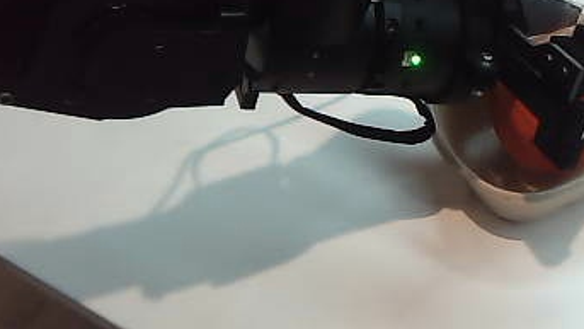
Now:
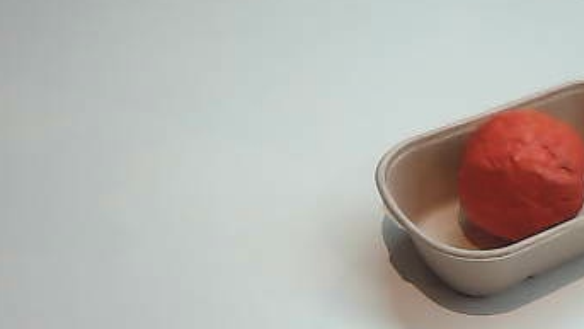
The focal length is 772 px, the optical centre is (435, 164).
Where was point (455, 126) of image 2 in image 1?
hidden
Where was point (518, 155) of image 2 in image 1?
hidden
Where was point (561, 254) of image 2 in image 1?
out of view
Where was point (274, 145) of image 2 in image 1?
hidden
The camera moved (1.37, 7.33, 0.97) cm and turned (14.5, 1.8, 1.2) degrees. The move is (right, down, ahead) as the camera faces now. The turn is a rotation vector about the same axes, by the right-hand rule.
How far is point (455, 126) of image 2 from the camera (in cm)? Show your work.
In image 1: hidden, so can't triangulate
Depth by eye ≈ 46.4 cm
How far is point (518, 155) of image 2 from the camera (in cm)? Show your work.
In image 1: hidden, so can't triangulate
Depth by eye ≈ 41.0 cm
